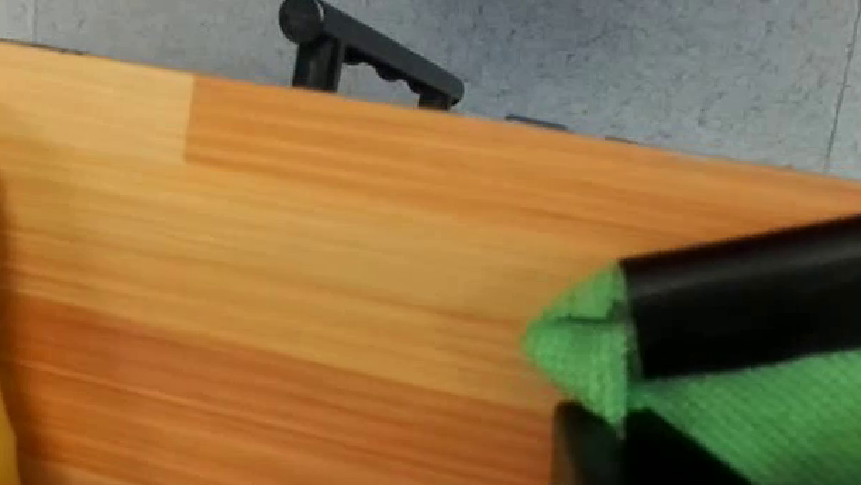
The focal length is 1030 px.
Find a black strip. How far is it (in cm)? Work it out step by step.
Pixel: (803, 291)
Endpoints: (791, 227), (813, 355)
Apparent size = sqrt((813 - 791)**2 + (355 - 227)**2) = 130 px
Physical size ~ 2.1 cm
Depth = focal length * physical size / apparent size = 1030 * 2.1 / 130 = 16.6 cm
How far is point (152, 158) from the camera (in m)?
0.188
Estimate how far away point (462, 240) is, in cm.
17.6
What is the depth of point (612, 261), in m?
0.170
